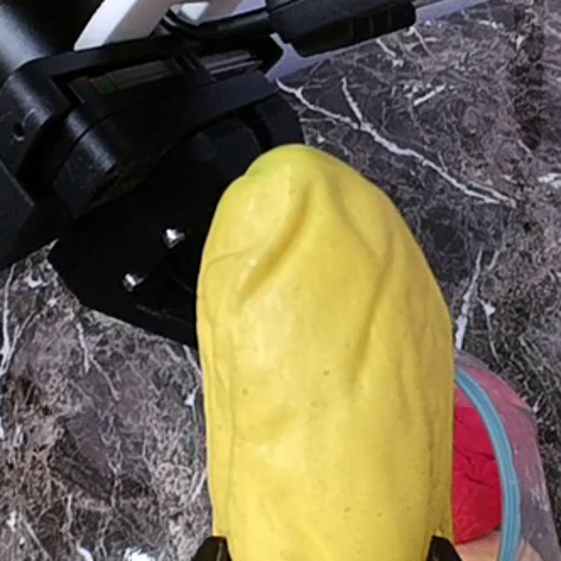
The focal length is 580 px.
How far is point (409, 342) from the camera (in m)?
0.082
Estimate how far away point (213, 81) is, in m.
0.129
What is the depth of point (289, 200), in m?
0.080
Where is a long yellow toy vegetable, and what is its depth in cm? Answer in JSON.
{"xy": [325, 320], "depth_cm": 7.7}
